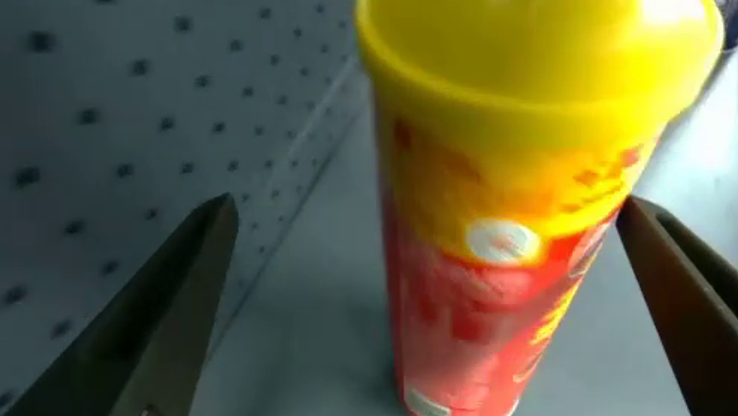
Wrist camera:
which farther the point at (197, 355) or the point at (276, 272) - the point at (276, 272)
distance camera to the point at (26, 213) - 14.8cm
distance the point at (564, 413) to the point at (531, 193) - 20.5cm
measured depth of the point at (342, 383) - 26.0cm
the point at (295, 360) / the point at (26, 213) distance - 15.8cm
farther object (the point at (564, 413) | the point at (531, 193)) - the point at (564, 413)
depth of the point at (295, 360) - 26.9cm
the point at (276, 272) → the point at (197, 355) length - 20.6cm
